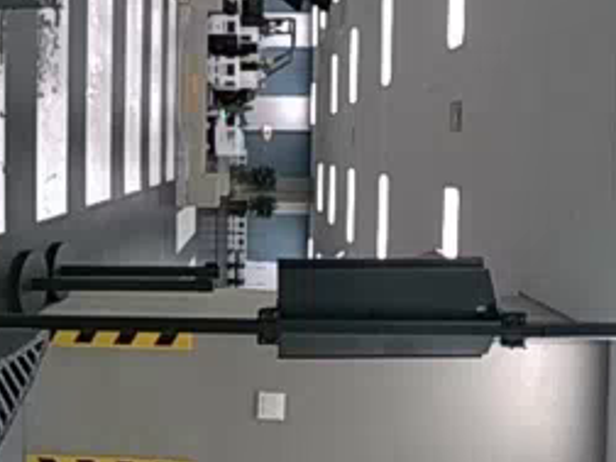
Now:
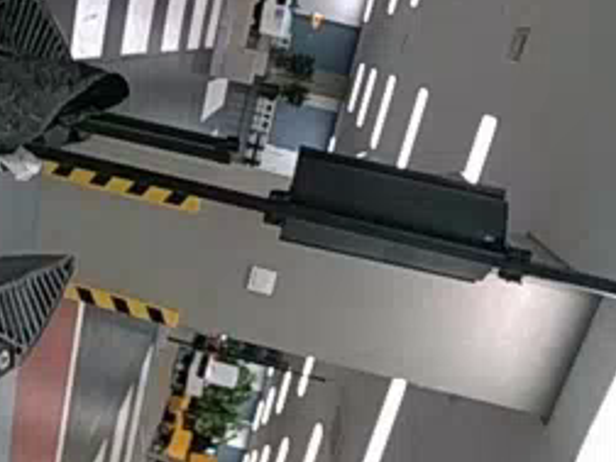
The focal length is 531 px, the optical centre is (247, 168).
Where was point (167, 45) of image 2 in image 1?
[130, 186]
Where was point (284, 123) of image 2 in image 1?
[259, 236]
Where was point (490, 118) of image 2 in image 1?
[451, 189]
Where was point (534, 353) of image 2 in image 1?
[564, 417]
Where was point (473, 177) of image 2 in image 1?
[451, 250]
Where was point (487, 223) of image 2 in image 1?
[475, 293]
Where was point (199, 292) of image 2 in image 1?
[208, 434]
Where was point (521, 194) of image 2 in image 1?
[500, 255]
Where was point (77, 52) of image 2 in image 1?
[42, 213]
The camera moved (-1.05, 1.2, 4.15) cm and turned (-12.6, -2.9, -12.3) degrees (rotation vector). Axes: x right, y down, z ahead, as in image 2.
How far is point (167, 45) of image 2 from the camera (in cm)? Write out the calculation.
Match in image 1: (130, 186)
Lens distortion: small
Without the rotation = (130, 186) rotated by (12.6, 2.9, 12.3) degrees = (167, 46)
Disparity in y = 46 - 45 = 1 px, too small to triangulate
Depth ≈ 404.8 cm
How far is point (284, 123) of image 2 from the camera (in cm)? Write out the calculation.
Match in image 1: (259, 236)
Lens distortion: small
Without the rotation = (259, 236) rotated by (12.6, 2.9, 12.3) degrees = (284, 123)
Disparity in x = 284 - 284 = 0 px, too small to triangulate
Depth ≈ 1180.3 cm
